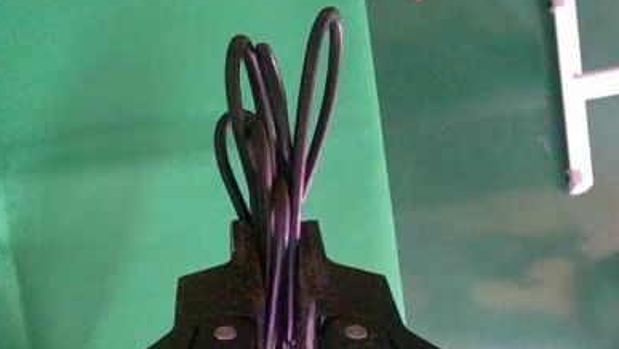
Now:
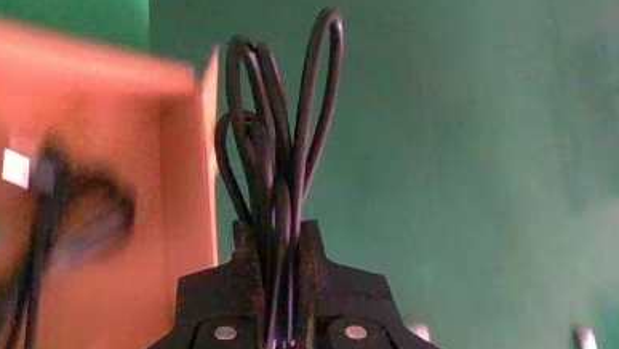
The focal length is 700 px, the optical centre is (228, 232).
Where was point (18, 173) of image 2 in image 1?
out of view
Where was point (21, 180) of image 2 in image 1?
out of view
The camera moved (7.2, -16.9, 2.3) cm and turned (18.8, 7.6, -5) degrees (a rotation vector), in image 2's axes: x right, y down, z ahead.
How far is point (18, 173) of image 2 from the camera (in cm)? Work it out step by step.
In image 1: out of view, so can't triangulate
Depth ≈ 44.6 cm
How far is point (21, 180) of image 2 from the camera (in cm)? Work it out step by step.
In image 1: out of view, so can't triangulate
Depth ≈ 44.6 cm
